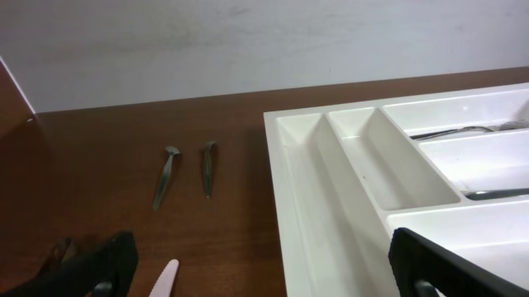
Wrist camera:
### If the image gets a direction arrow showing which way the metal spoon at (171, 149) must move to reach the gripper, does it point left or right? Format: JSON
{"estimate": "right"}

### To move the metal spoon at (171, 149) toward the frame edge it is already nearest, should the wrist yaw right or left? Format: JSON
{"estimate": "right"}

